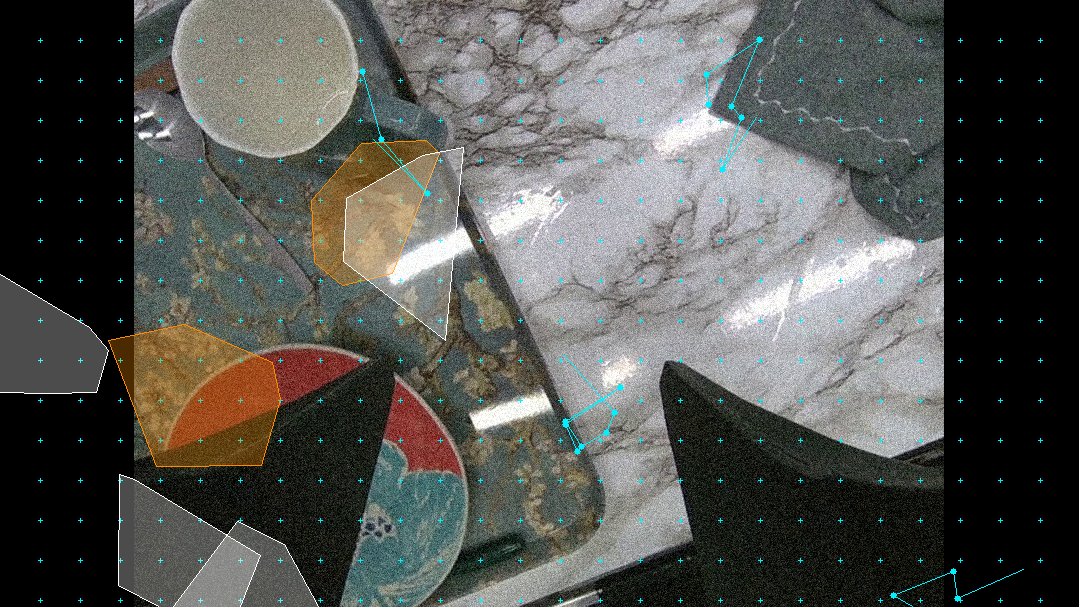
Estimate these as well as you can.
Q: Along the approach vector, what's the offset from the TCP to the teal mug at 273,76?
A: 174 millimetres.
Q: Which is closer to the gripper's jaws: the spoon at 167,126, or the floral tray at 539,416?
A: The floral tray.
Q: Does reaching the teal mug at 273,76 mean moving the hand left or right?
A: Left.
